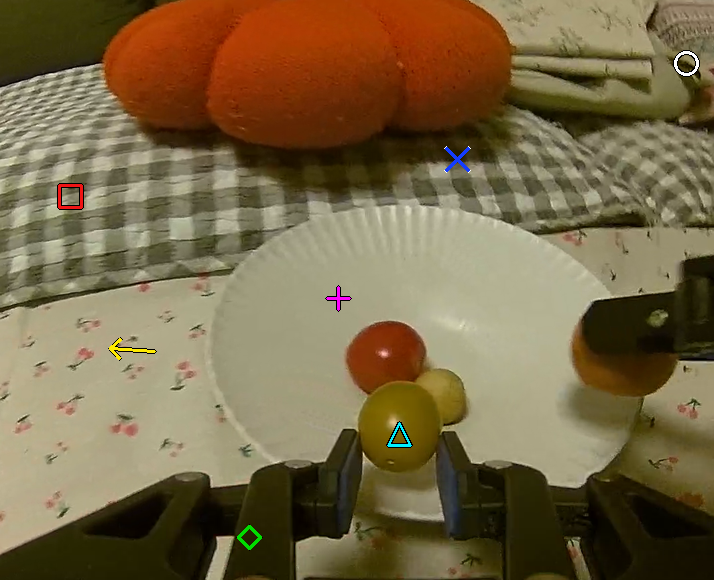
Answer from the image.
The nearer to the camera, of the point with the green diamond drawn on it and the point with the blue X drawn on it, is the point with the green diamond drawn on it.
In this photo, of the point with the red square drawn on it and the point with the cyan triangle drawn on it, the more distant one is the point with the red square drawn on it.
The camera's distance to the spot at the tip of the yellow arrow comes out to 27.0 cm.
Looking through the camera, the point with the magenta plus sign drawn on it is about 27.8 cm away.
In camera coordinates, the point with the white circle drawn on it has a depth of 45.1 cm.
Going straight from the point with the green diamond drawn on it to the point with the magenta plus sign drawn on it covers 20.8 cm.
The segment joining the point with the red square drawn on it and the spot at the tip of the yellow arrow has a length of 11.7 cm.
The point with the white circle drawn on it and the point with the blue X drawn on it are 36.0 cm apart.
